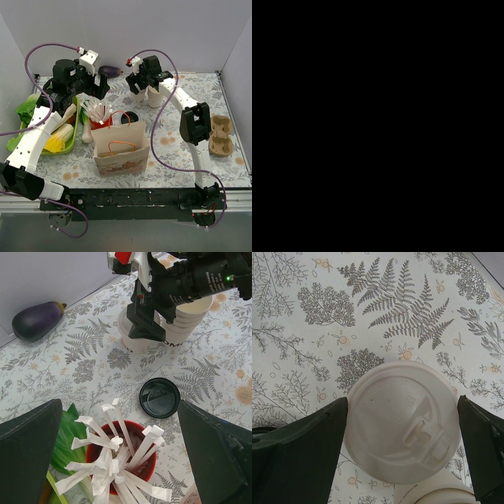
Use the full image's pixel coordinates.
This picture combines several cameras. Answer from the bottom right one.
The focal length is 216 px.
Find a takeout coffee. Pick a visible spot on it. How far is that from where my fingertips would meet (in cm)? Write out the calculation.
Where the fingertips would meet: at (403, 402), depth: about 14.9 cm
Takeout coffee: at (402, 422), depth: about 14.8 cm
Forward = object depth - fingertip depth = 14.8 - 14.9 = -0.1 cm
Right of the fingertips: about 0.0 cm
Down from the fingertips: about 1.4 cm
Straight-line distance = sqrt(forward^2 + right^2 + down^2) = sqrt((-0.1)^2 + 0.0^2 + 1.4^2) = 1.4 cm
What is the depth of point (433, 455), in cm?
14.9
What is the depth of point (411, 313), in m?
0.275
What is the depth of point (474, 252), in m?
0.289
